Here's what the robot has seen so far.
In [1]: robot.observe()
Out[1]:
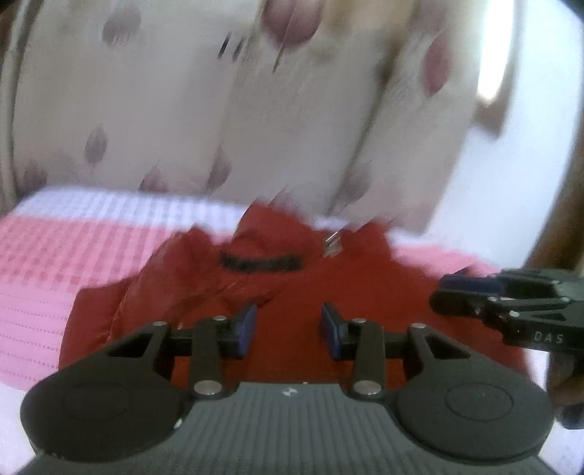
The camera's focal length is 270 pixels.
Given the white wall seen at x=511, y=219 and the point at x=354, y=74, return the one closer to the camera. point at x=354, y=74
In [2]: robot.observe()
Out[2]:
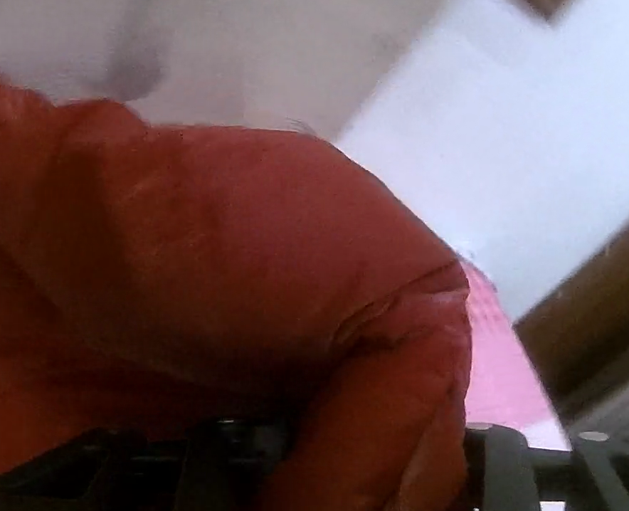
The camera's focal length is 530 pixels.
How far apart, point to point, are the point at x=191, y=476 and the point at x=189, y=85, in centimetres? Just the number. 42.0
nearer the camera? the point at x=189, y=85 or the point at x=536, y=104 point at x=189, y=85
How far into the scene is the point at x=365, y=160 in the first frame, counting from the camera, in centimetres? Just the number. 46.5
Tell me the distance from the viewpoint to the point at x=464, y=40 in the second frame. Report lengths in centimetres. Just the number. 50.0
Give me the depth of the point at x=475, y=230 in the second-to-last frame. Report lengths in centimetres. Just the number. 61.9
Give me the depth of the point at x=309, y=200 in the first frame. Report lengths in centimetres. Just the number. 50.9
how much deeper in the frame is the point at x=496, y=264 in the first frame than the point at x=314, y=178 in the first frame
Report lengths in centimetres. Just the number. 22.7
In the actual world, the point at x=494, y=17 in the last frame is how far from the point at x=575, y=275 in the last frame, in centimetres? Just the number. 62.1
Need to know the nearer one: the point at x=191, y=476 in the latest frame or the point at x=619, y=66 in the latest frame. point at x=191, y=476 in the latest frame
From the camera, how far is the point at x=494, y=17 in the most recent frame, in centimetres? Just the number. 48.2
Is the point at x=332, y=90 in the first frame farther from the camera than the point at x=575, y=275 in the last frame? nope
